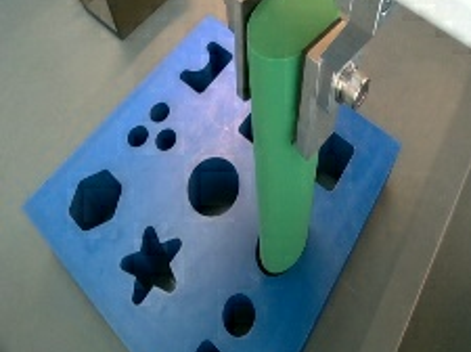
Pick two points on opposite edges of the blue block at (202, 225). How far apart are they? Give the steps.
True size: about 22.7 cm
Opposite edges: (83, 146), (321, 305)
Size in pixels = sqrt((321 - 83)^2 + (305 - 146)^2) = 286 px
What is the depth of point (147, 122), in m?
0.300
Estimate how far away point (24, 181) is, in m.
0.336
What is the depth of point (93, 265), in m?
0.244
